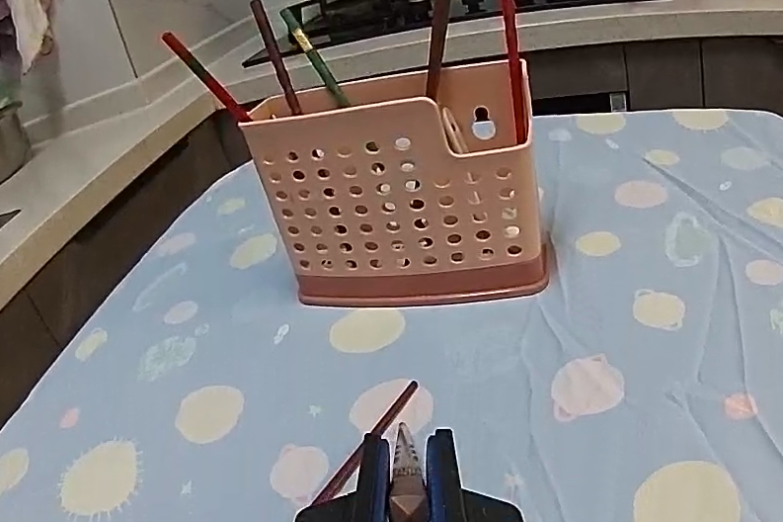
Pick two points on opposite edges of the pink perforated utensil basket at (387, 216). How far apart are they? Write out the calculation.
True size ~ 15.8 cm
Opposite edges: (381, 77), (406, 304)
Size in pixels = sqrt((406 - 381)**2 + (304 - 77)**2) = 228 px
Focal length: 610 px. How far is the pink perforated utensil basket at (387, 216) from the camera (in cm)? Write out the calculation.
Depth = focal length * true size / size in pixels = 610 * 15.8 / 228 = 42.3 cm
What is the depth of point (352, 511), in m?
0.096
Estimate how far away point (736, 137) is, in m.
0.530
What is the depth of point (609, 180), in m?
0.509
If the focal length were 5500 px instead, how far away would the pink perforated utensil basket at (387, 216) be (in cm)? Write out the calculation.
Depth = focal length * true size / size in pixels = 5500 * 15.8 / 228 = 381.1 cm
